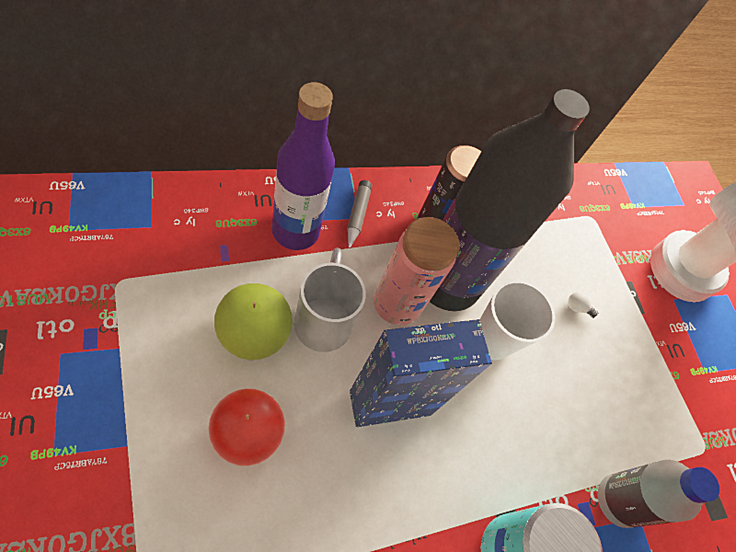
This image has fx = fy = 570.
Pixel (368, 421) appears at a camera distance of 60 cm.
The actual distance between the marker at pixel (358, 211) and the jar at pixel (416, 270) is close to 19 cm.
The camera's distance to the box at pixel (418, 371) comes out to 46 cm.
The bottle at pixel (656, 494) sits 55 cm from the camera.
